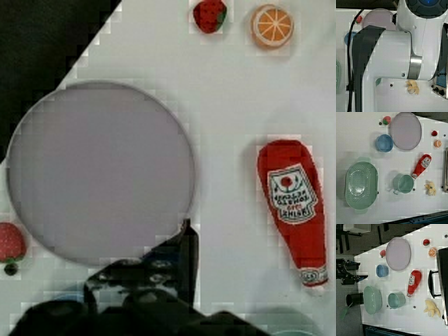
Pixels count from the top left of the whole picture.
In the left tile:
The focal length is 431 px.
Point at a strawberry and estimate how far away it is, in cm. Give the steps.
Location: (7, 243)
Edge pixels: (7, 223), (7, 261)
Size in the image = 261 - 223 = 38 px
True size ~ 4.5 cm
Distance = focal length * true size / size in the image = 431 * 4.5 / 38 = 51.0 cm
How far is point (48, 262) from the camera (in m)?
0.524
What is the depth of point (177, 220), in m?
0.518
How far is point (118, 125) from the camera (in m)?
0.523
